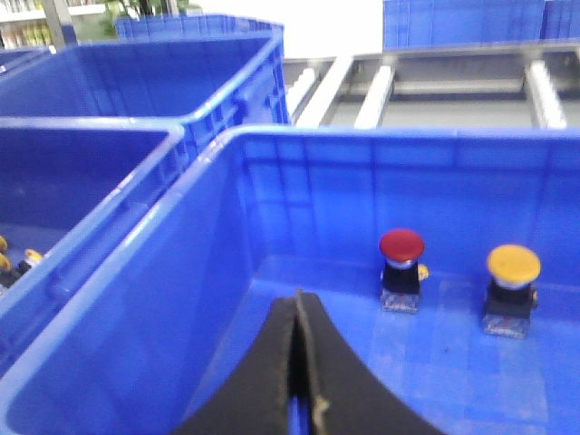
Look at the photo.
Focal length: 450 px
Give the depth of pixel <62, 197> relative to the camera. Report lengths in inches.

Depth: 22.3 in.

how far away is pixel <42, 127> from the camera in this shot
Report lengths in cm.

Close to 50.2 cm.

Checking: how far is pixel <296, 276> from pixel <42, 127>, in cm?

It comes to 32.9 cm.

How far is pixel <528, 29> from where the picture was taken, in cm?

Looks like 126.8 cm.

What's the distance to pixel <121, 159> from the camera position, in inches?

19.5 in.

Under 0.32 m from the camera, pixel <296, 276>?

no

